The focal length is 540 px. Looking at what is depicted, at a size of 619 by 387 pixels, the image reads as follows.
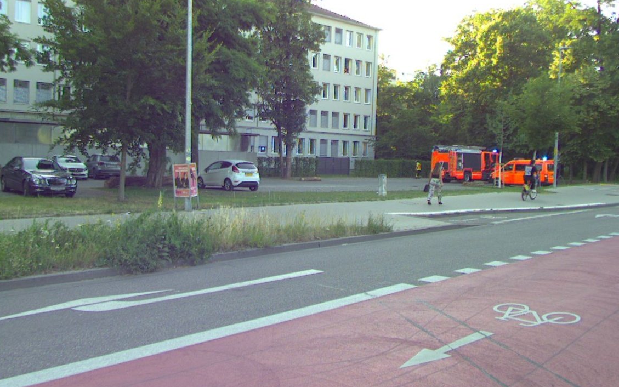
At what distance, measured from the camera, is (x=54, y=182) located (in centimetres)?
1822

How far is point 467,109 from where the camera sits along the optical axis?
68.6 m

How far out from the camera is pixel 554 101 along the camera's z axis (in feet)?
105

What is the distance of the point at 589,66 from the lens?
49.3m

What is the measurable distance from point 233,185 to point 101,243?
56.4 feet

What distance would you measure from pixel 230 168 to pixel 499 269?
18.0 m

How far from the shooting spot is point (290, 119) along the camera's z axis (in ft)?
143

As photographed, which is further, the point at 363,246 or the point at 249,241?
the point at 363,246

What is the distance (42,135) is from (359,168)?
101 ft

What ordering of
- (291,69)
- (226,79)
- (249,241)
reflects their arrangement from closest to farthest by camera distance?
(249,241), (226,79), (291,69)

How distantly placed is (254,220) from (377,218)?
5.33 m

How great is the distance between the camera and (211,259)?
8.80 meters

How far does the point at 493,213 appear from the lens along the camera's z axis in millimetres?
19415

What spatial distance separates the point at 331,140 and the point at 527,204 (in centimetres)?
4296

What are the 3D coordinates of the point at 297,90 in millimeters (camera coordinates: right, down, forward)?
(-961, -7466, 41062)

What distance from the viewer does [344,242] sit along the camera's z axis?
11.4 meters

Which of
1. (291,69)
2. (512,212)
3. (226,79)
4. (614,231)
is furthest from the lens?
(291,69)

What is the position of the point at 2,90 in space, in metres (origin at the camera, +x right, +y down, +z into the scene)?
(-24.45, -7.93, 40.13)

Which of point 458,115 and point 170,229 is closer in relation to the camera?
point 170,229

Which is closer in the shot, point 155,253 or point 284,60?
point 155,253

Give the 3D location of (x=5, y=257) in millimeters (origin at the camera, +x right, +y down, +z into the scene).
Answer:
(-3986, 818, 6687)

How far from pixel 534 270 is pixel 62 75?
13491 millimetres

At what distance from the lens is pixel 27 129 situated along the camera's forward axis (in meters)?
33.3
